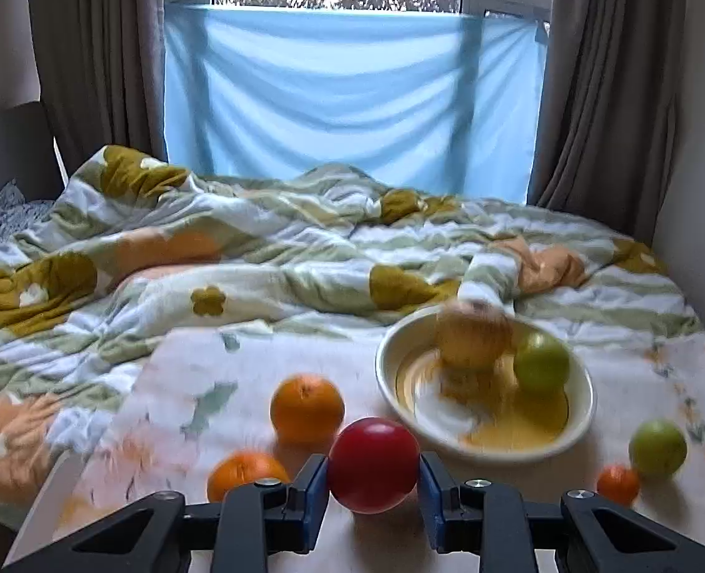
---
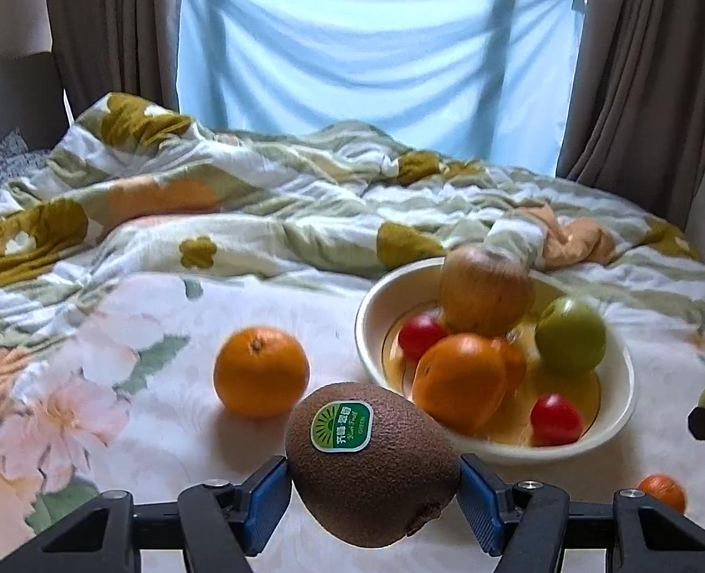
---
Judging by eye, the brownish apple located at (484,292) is 31 cm from the camera.
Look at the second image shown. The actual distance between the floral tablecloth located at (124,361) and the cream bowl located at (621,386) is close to 35 cm.
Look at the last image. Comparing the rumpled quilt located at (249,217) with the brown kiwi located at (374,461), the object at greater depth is the rumpled quilt.
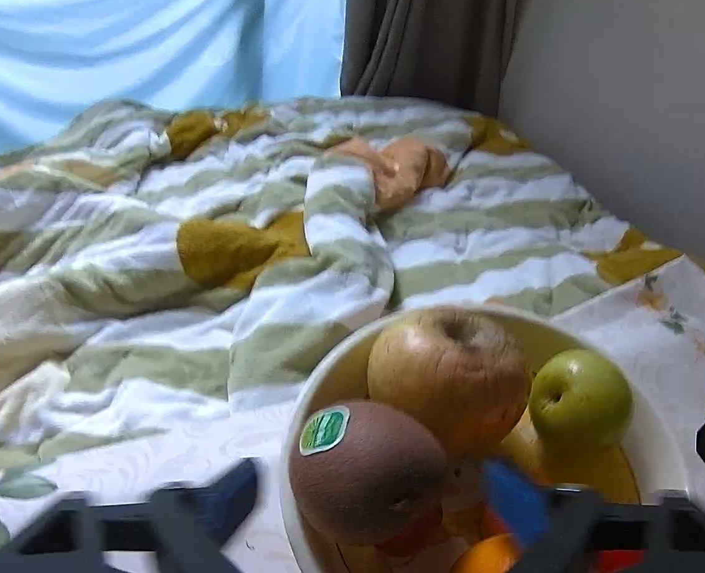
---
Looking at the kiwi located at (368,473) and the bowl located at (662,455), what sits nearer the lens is the kiwi.
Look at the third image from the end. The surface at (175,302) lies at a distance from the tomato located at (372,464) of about 75 cm.
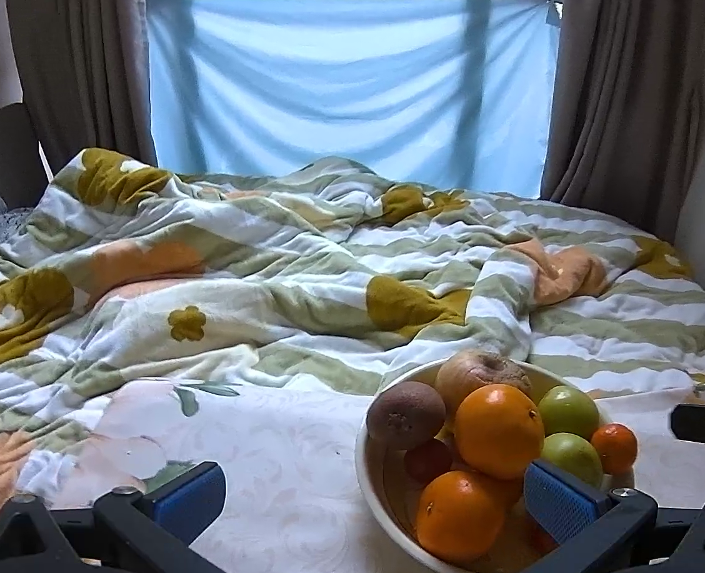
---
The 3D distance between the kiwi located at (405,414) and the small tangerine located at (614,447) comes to 15 cm.
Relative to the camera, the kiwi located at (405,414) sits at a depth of 28 cm.
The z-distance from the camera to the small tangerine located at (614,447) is 26 cm.
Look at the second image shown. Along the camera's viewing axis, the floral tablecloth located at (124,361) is 31 cm out.
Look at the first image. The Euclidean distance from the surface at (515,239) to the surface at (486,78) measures 70 cm.
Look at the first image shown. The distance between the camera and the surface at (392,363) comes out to 42 cm.
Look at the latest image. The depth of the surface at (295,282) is 81 cm.
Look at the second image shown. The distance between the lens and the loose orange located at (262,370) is 26 cm.
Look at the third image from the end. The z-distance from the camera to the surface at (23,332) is 62 cm.
